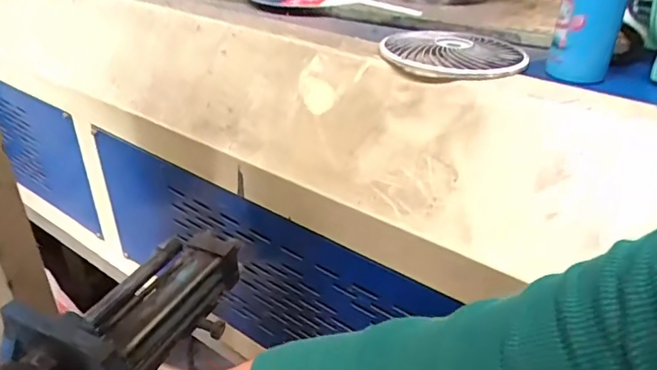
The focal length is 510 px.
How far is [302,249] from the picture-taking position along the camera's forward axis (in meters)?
0.71

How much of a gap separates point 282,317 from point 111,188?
0.46m

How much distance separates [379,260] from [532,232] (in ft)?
0.59

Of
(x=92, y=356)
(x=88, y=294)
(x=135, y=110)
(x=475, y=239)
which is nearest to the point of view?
(x=92, y=356)

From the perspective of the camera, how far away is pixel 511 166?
0.52m

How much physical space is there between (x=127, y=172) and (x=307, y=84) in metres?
0.43

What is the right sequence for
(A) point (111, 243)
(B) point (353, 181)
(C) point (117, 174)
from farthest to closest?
(A) point (111, 243) > (C) point (117, 174) > (B) point (353, 181)

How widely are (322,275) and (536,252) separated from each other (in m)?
0.30

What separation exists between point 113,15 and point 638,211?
2.781ft

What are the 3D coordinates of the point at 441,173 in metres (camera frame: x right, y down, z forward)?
(0.126, -0.013, 0.573)

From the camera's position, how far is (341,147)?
2.116ft

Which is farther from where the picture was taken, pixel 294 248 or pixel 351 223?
pixel 294 248

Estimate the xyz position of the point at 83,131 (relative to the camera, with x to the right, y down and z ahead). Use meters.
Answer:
(-0.477, -0.104, 1.000)

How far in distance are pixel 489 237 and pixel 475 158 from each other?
0.09m

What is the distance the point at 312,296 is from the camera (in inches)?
28.82

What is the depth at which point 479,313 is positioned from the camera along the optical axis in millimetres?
257

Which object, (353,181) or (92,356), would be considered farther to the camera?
(353,181)

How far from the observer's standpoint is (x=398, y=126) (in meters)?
0.62

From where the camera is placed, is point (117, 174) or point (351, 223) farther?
point (117, 174)

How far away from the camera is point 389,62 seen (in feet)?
2.17

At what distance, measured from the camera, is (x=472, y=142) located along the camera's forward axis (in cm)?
56.6

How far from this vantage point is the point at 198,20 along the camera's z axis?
84.0 centimetres

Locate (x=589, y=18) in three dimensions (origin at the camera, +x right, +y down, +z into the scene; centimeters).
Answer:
(28.4, -18.2, 55.9)
